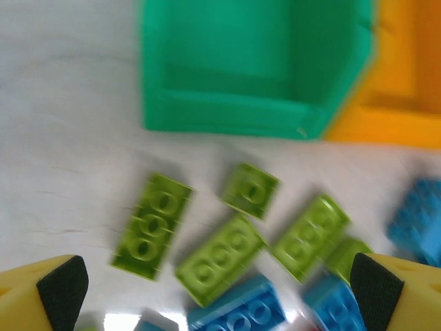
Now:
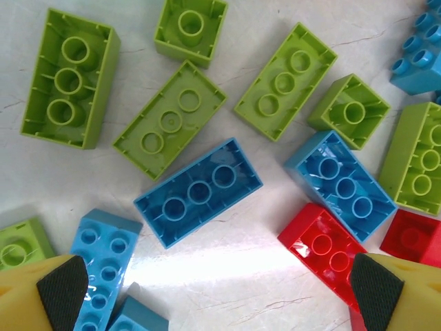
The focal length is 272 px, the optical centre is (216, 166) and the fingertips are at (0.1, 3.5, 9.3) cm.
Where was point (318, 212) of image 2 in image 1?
out of view
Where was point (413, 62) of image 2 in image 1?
[405, 231]
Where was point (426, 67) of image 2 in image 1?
[415, 241]
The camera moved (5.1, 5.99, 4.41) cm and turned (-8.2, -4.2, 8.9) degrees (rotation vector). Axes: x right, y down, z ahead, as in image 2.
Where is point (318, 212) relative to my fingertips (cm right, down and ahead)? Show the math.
In image 1: out of view, so can't triangulate
Depth ≈ 15.6 cm
Right of the camera = (x - centre x) * depth / focal length = (318 - 216) * 15.6 / 272 = 5.9 cm
Down from the camera = (y - centre y) * depth / focal length = (212 - 166) * 15.6 / 272 = 2.6 cm
From the fingertips = (right, down, depth) - fingertips = (5.9, 2.6, 15.6) - (0.1, 3.5, 9.3) = (5.8, -0.9, 6.3) cm
Between the fingers? no
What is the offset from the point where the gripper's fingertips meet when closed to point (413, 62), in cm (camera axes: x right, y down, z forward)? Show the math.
In image 1: (405, 231)
Lens distortion: small
With the camera's turn undone = (405, 231) rotated by (8.2, 4.2, -8.9) degrees = (438, 161)
Shift in y = 161 - 62 = 99 px
Pixels from centre = 161 - 166 = -5 px
Depth = (focal length * move down - pixels from centre * move ahead) / shift = (272 * 5.99 - (-5) * 4.41) / 99 = (1629.28 - (-22.05)) / 99 = 1651.33 / 99 = 16.7 cm
Right of the camera ≈ 12.3 cm
Down from the camera ≈ -6.5 cm
From the fingertips = (right, down, depth) - fingertips = (12.3, -6.5, 16.7) - (0.1, 3.5, 9.3) = (12.2, -10.0, 7.4) cm
Between the fingers? no
